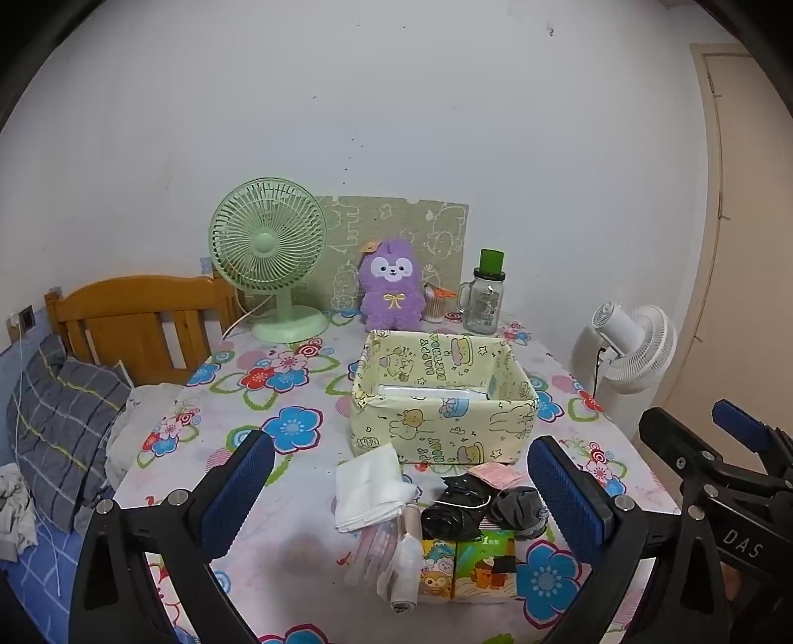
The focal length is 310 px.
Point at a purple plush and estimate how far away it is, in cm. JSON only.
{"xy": [389, 273], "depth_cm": 63.9}
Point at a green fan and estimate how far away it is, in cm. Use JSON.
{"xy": [268, 231], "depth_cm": 44.7}
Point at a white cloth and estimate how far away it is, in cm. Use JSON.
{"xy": [370, 486], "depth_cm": 25.8}
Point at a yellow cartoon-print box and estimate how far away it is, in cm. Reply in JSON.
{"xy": [427, 428], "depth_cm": 30.0}
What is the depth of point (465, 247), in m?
0.729
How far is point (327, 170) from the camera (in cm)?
60.7
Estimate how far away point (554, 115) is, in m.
0.566
